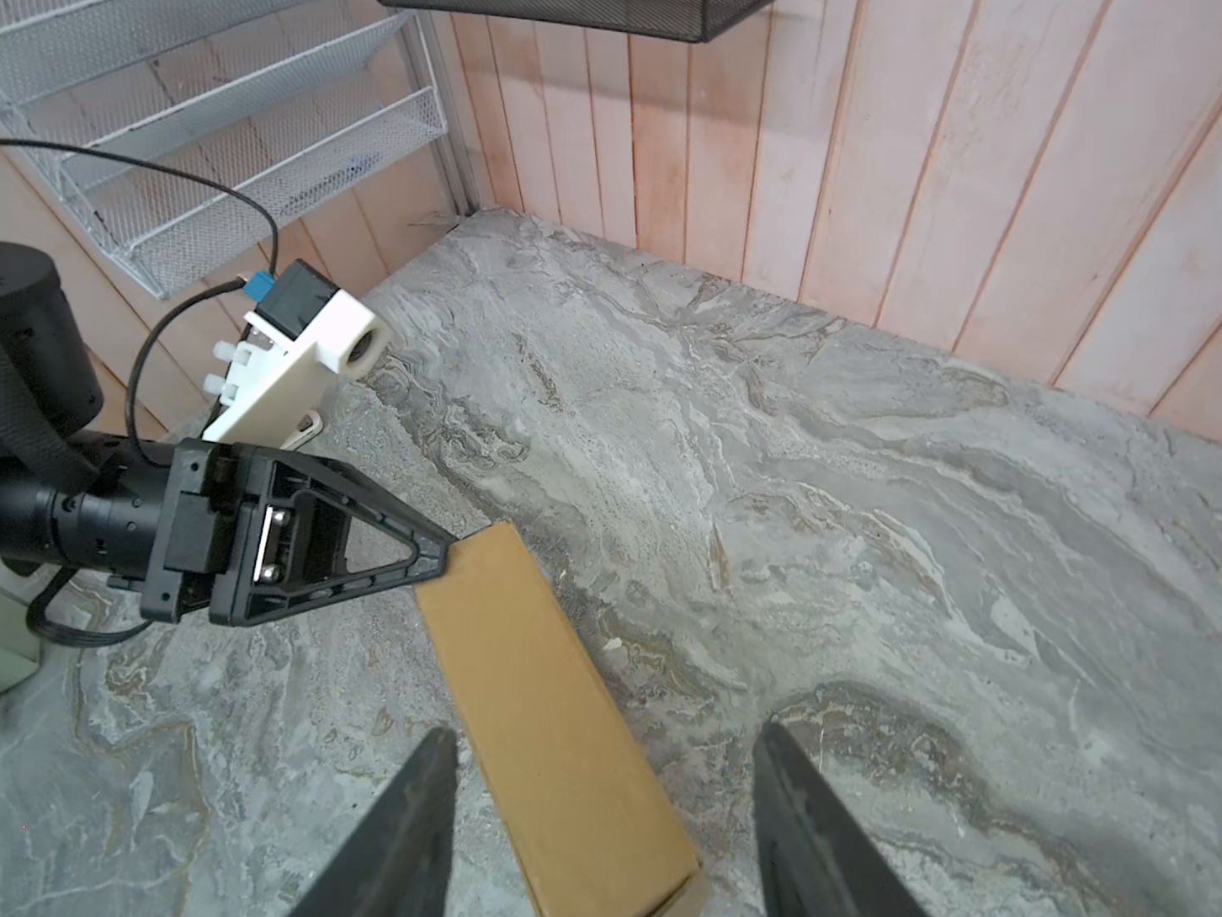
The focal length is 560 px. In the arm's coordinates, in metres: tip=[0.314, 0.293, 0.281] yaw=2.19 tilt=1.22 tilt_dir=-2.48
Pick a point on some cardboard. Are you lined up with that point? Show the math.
Cardboard: at (605, 851)
Going straight down, the gripper lands at: (651, 870)
Error right in the picture: about -0.015 m
Error up in the picture: about 0.005 m
Picture right, in the arm's axes = (cos(yaw), sin(yaw)) = (cos(2.19), sin(2.19)) = (-0.580, 0.814)
Picture up, in the arm's axes = (-sin(yaw), cos(yaw)) = (-0.814, -0.580)
Move = error right * picture right + error up * picture up = -0.015 * (-0.580, 0.814) + 0.005 * (-0.814, -0.580) = (0.005, -0.015) m
New position = tip + move = (0.314, 0.293) + (0.005, -0.015) = (0.319, 0.278) m
Distance to move = sqrt(0.005^2 + (-0.015)^2) = 0.016 m
Lined up (within 0.02 m)? 0.016 < 0.02, so yes
